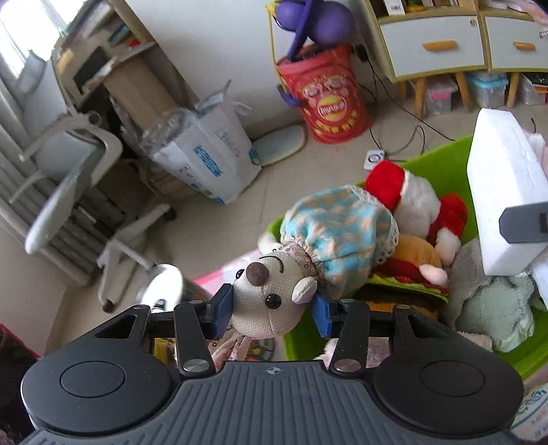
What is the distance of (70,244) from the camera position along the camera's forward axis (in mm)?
1073

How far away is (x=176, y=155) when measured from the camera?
0.836 meters

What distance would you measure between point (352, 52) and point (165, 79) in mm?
859

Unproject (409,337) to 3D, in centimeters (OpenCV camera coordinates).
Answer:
(4.4, 3.5, 7.0)

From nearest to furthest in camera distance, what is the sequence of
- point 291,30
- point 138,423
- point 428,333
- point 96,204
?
point 138,423 → point 428,333 → point 291,30 → point 96,204

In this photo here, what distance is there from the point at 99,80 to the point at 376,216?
103.4 cm

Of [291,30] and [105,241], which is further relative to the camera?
[105,241]

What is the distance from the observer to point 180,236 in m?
1.019

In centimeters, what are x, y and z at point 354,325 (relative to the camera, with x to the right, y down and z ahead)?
(2.8, 3.2, 8.2)

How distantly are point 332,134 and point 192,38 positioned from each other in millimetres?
721

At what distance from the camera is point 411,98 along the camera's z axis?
2.703 feet

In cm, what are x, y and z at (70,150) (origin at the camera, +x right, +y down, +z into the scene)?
(-79.4, -31.8, 73.4)

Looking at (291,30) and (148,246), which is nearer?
(291,30)

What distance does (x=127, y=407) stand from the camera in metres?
0.040

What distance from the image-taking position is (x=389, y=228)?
5.93 inches

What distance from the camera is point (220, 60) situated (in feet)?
2.937

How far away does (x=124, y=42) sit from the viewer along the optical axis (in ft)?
2.680

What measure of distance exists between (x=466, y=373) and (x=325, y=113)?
89.6 cm

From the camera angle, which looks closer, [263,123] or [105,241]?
[263,123]

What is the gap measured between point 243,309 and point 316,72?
803 mm

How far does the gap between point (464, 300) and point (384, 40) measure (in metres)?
0.760

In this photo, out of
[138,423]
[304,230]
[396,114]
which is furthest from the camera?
[396,114]

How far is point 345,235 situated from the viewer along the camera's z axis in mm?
145
